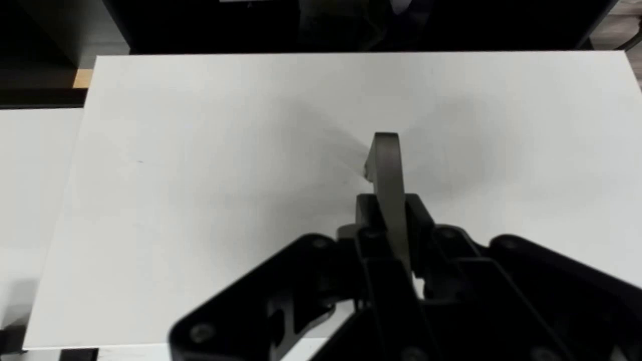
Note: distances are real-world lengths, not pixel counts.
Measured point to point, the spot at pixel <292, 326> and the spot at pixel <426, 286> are 5.5cm apart.
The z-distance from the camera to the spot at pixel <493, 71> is 23.6cm.
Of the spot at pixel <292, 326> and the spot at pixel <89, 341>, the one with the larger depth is the spot at pixel <89, 341>.
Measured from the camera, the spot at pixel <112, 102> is 21.5cm away.
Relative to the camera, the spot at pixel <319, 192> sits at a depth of 19.5cm.
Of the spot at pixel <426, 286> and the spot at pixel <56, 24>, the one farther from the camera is the spot at pixel <56, 24>.
